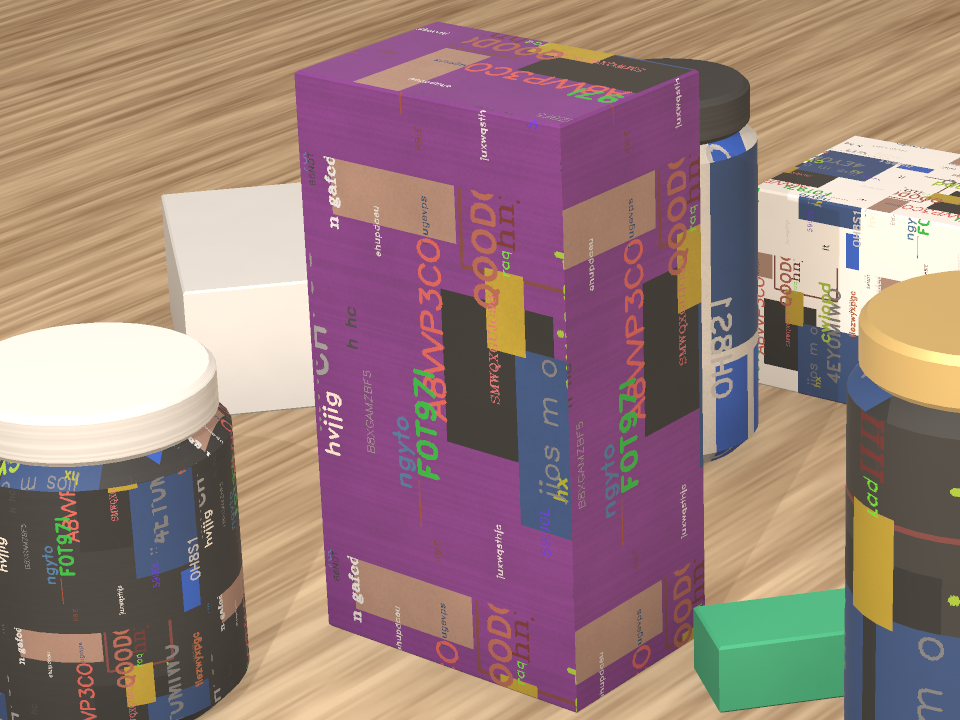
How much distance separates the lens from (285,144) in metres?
1.368

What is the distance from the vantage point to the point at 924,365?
73.1cm

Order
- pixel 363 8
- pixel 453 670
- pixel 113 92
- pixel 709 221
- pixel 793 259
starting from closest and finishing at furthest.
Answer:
1. pixel 453 670
2. pixel 709 221
3. pixel 793 259
4. pixel 113 92
5. pixel 363 8

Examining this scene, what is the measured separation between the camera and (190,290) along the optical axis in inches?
41.47

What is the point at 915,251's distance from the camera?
102.1 centimetres

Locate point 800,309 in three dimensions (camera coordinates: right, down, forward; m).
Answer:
(0.113, -0.018, 1.058)

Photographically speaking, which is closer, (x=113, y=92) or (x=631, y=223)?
(x=631, y=223)

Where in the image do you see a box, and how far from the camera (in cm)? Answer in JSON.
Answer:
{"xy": [507, 353], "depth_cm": 83.0}

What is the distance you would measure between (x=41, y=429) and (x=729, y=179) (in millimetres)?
271

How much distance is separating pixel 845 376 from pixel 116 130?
1.533 ft

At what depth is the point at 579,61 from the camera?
84.7 cm

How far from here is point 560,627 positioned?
33.45 inches

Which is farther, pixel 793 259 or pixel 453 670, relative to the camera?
pixel 793 259

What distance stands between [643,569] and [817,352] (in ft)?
0.706

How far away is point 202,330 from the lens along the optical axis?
41.65 inches

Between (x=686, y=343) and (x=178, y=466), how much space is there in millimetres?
150

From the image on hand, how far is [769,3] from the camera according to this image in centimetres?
156.3

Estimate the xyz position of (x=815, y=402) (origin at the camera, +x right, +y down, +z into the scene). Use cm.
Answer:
(11.9, 1.5, 106.3)
